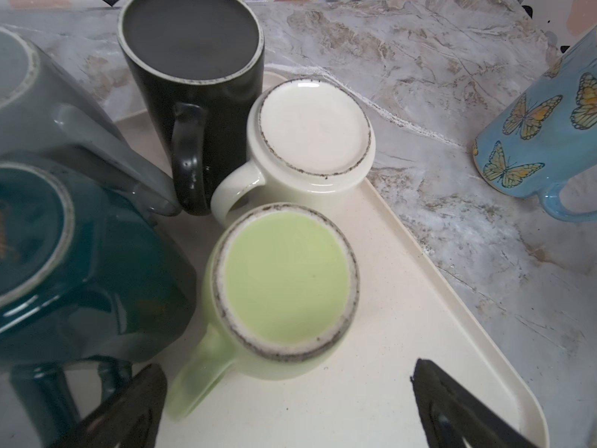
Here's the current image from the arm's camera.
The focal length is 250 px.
hand-frame displacement to the butterfly mug seen at x=583, y=115	right: 21.8 centimeters, up: 7.7 centimeters and forward: 14.3 centimeters
gripper-frame in-plane TCP move to the tray seen at x=349, y=405	right: 4.0 centimeters and down: 9.1 centimeters
tool tip to the dark teal mug seen at x=62, y=283	8.1 centimeters
Up/down to aim the gripper at the light green mug seen at x=281, y=280 (camera frame)	up
